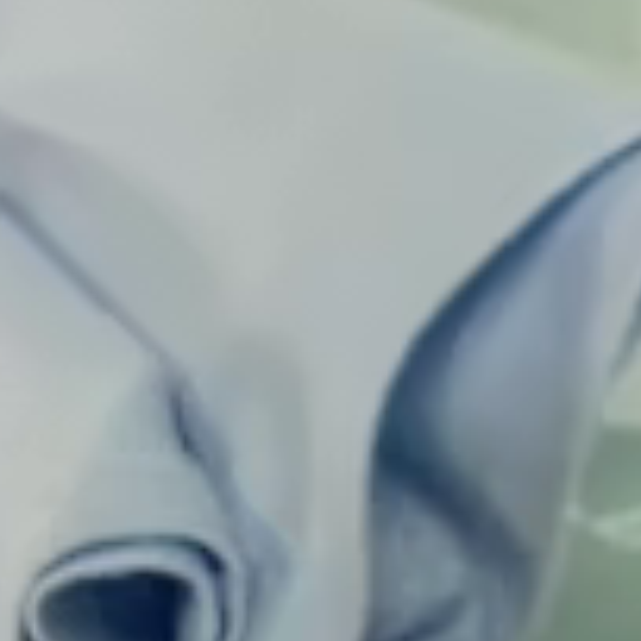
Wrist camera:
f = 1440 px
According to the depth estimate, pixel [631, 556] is 0.27 m from the camera.
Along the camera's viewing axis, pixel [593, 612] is 0.28 m out.
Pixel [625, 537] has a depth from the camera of 0.27 m.
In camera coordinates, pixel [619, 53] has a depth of 0.25 m.
